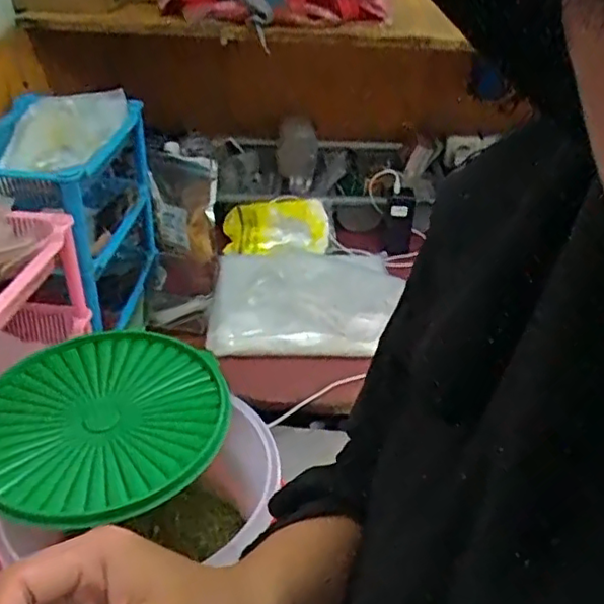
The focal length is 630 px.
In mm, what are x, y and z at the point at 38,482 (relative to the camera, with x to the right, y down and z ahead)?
(-239, 164, 575)

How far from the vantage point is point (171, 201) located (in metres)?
1.230

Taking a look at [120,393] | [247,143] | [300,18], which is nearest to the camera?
[120,393]

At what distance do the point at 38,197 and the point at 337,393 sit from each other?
51.1 cm

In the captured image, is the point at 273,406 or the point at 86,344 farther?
the point at 273,406

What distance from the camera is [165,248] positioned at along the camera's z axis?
1231 millimetres

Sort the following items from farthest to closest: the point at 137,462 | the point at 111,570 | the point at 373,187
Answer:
the point at 373,187 → the point at 137,462 → the point at 111,570

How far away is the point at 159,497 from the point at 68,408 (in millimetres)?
160

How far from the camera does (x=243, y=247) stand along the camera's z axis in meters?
1.355

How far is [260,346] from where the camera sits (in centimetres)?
104.4

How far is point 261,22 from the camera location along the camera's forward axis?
1.233m

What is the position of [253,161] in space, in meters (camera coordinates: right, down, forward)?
(-0.115, -0.334, 1.512)

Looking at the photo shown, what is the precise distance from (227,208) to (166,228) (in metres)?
0.240

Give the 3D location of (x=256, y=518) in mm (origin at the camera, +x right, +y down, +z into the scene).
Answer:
(-38, 184, 541)

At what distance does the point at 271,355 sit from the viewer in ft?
3.376

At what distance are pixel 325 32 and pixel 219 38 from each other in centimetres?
19.3

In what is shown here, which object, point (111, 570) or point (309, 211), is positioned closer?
point (111, 570)

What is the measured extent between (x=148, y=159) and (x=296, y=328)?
464 millimetres

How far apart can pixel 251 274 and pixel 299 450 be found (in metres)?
0.400

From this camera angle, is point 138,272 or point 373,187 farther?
point 373,187

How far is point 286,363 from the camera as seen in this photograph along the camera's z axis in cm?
101.9

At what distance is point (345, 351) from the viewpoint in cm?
103.7

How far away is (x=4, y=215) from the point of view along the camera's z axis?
75.8 cm
